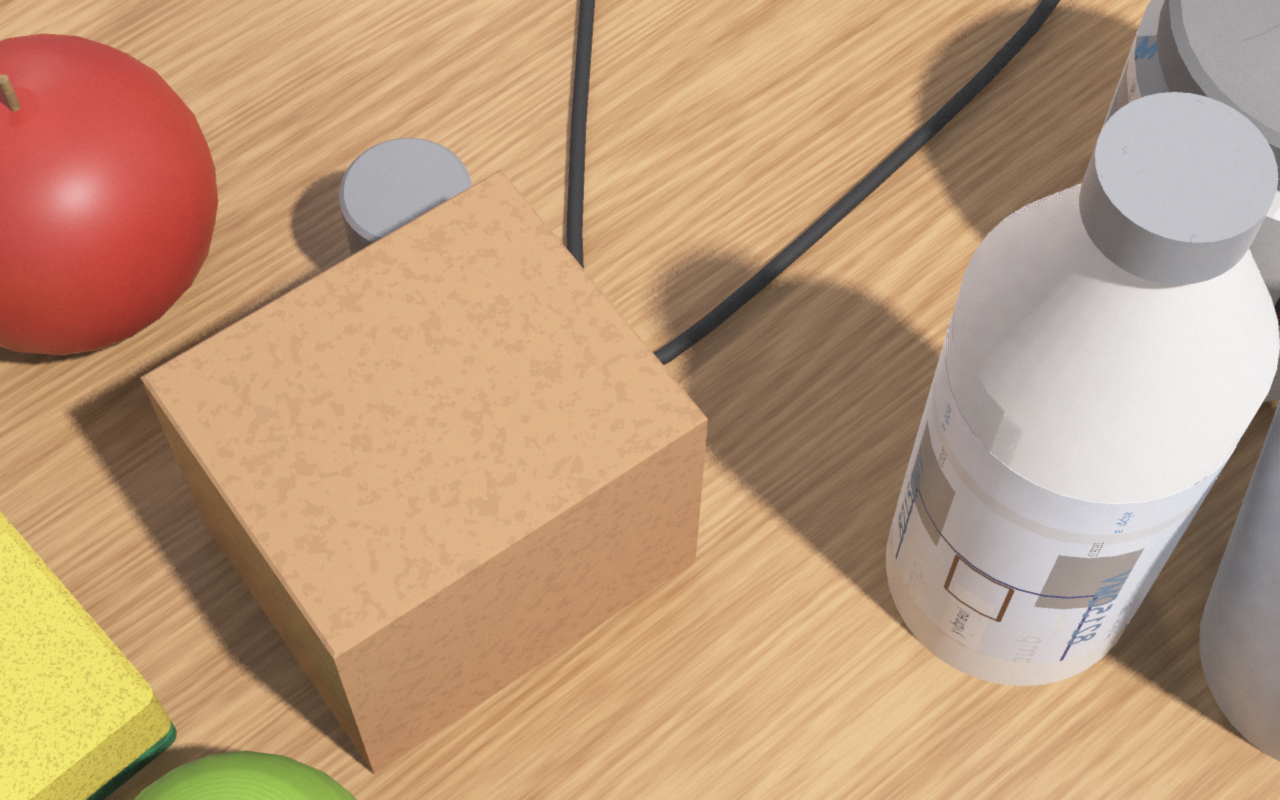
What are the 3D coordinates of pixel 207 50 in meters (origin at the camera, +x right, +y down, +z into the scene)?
(-0.118, -0.095, 0.544)

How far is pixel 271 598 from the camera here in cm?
43.0

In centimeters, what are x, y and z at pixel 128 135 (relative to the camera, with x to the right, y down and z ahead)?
(-11.6, -6.0, 45.2)

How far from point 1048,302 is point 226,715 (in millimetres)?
215

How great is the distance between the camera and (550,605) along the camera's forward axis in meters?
0.435

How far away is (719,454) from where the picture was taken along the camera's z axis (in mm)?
487

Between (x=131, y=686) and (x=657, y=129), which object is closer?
(x=131, y=686)

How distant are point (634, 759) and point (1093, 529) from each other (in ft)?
0.409

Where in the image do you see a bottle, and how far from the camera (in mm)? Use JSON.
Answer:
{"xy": [1088, 395], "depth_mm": 352}

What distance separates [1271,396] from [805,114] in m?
0.142

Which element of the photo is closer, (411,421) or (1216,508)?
(411,421)

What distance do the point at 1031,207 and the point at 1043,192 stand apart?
157 millimetres

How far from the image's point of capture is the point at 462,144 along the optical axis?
1.740 feet

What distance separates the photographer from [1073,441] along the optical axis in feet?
1.175

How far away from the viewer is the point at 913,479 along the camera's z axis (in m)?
0.429

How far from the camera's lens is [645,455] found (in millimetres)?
405

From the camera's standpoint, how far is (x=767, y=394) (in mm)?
495

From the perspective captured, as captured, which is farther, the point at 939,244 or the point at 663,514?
the point at 939,244
